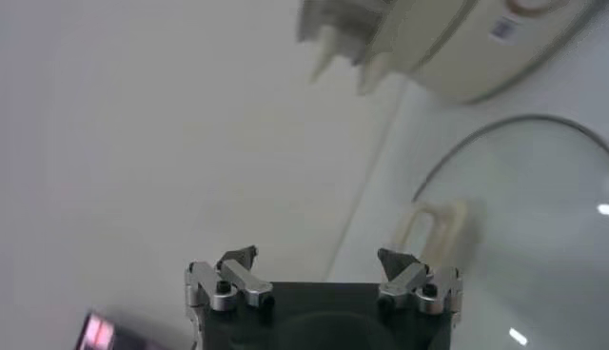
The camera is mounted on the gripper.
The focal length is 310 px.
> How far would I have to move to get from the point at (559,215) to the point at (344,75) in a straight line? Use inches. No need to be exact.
20 inches
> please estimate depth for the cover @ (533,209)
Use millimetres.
233 millimetres
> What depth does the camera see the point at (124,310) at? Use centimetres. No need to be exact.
70 centimetres
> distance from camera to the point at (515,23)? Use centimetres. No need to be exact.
25 centimetres
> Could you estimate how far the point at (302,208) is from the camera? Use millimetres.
672 millimetres
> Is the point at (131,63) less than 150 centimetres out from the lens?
yes
